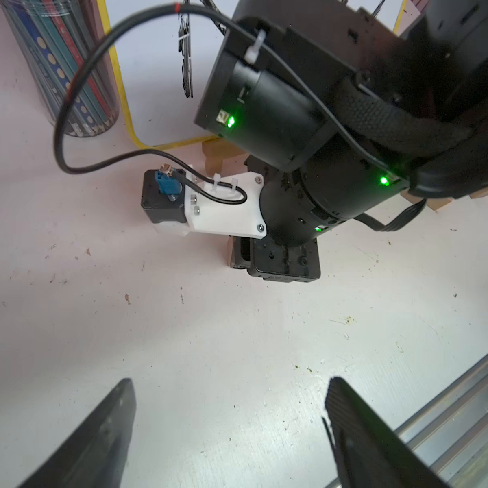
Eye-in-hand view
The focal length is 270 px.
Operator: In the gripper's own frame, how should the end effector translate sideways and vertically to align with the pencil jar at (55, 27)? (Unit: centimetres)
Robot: Left by 14.4 centimetres, then up by 13.2 centimetres
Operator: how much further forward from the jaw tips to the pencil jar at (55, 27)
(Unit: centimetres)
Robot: 21.2 centimetres
